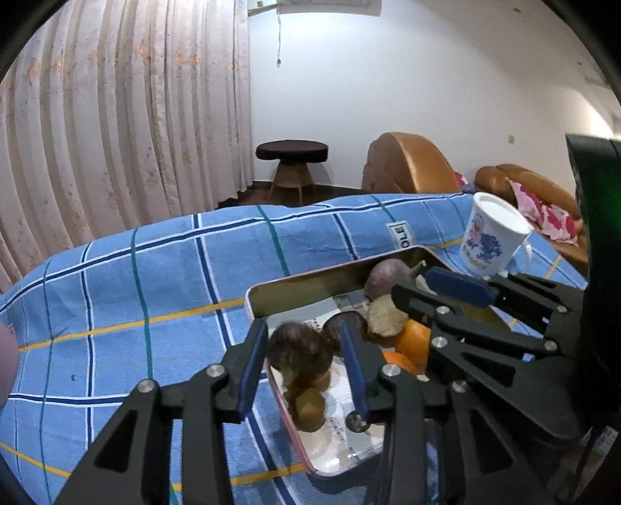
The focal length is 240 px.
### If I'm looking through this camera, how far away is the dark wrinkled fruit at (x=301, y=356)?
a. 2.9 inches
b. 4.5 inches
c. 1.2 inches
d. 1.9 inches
b

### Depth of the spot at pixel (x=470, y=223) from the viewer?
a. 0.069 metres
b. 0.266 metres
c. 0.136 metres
b

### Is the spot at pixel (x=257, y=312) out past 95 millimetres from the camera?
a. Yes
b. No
a

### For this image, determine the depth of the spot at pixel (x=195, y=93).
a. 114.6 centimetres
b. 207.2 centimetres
a

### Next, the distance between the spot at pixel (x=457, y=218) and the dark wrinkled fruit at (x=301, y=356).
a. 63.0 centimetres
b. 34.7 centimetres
b

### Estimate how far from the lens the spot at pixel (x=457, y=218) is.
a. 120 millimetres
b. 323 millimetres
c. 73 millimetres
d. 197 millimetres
b

